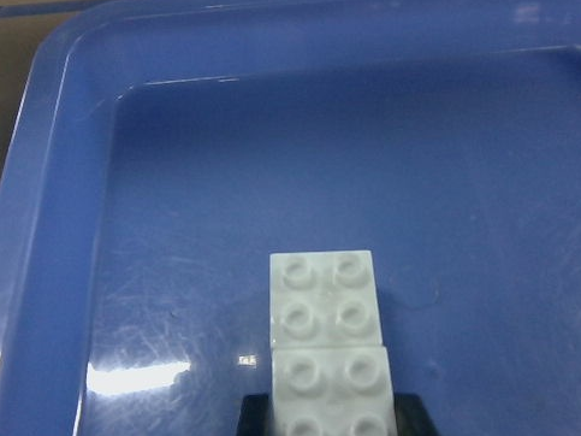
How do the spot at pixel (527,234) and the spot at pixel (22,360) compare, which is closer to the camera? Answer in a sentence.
The nearer to the camera, of the spot at pixel (527,234) and the spot at pixel (22,360), is the spot at pixel (22,360).
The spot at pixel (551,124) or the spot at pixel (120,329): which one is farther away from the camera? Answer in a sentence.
As for the spot at pixel (551,124) and the spot at pixel (120,329), the farther away is the spot at pixel (551,124).
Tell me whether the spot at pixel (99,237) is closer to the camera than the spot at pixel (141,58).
Yes.
